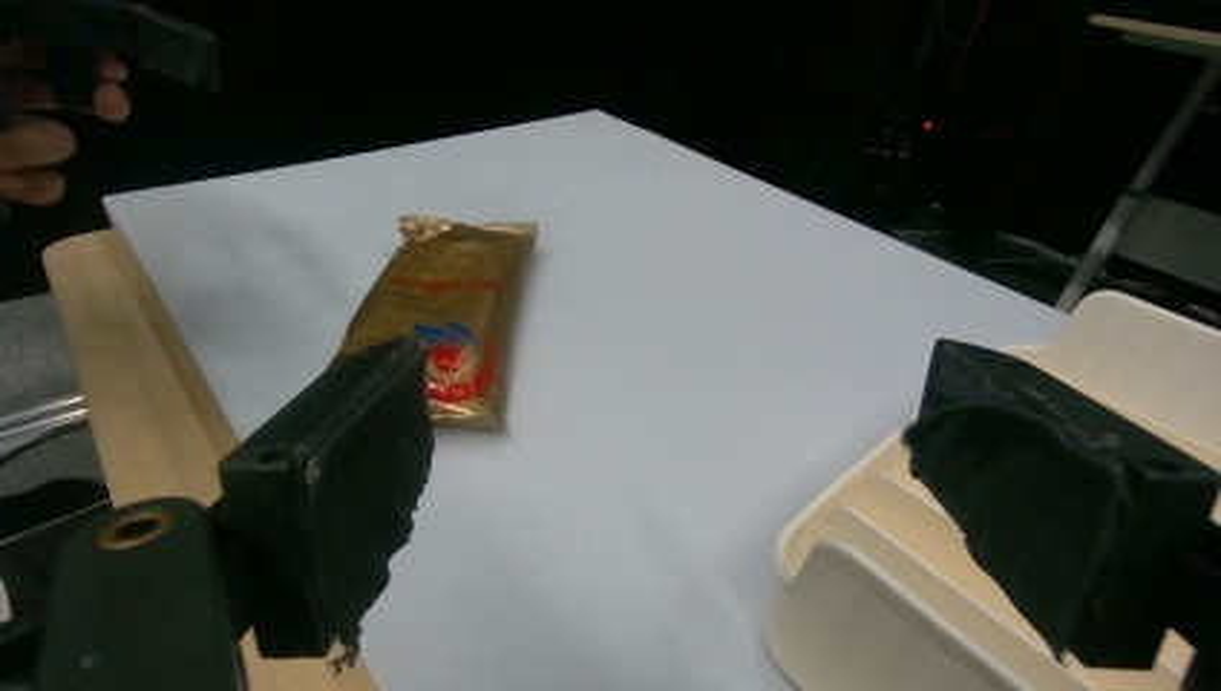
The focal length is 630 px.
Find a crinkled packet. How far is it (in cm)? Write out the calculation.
Location: (442, 295)
Edge pixels: (363, 303), (510, 329)
Size in pixels = sqrt((510 - 363)**2 + (329 - 303)**2) = 149 px
True size ~ 8.5 cm
Distance from the camera = focal length * true size / size in pixels = 630 * 8.5 / 149 = 35.9 cm
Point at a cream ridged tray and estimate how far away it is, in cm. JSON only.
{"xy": [891, 617], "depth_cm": 16.6}
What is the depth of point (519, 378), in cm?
35.2
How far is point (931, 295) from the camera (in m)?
0.465
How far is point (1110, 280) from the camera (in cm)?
175.6
